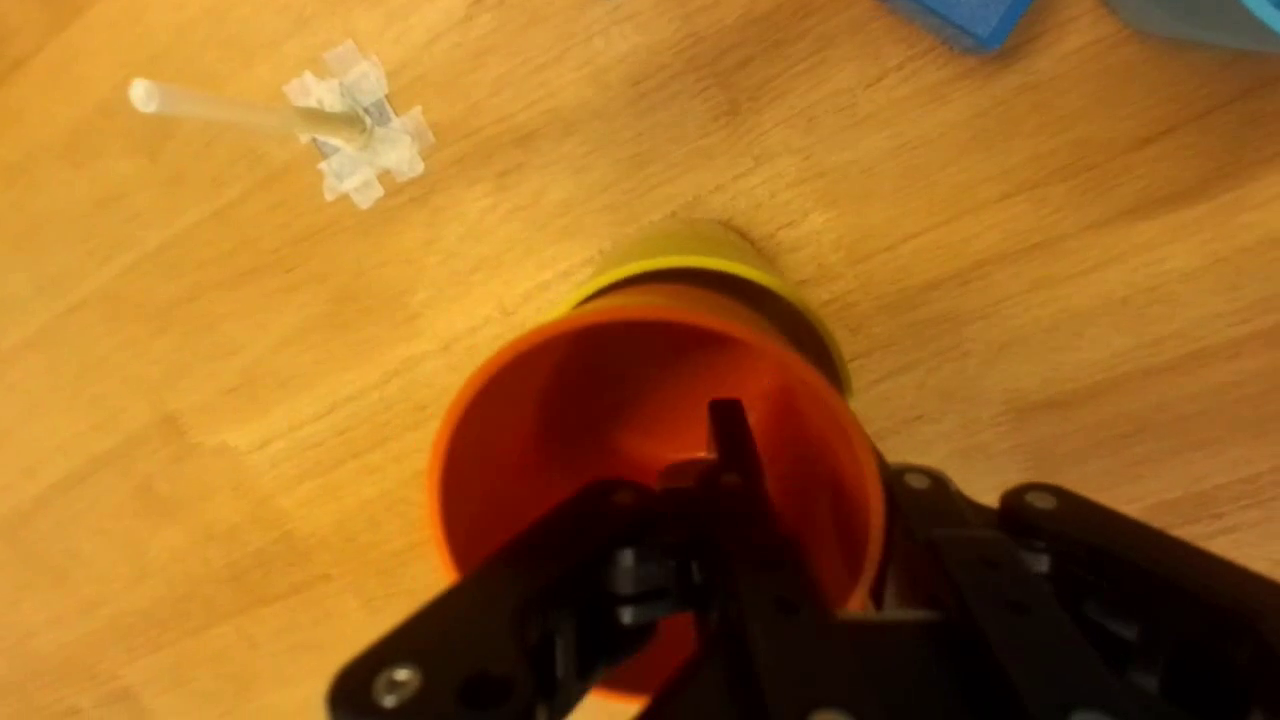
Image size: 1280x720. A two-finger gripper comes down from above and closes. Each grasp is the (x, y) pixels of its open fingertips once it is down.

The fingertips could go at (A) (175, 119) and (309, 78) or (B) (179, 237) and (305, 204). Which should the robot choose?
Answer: A

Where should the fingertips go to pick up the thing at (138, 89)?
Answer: [[182, 74], [267, 162]]

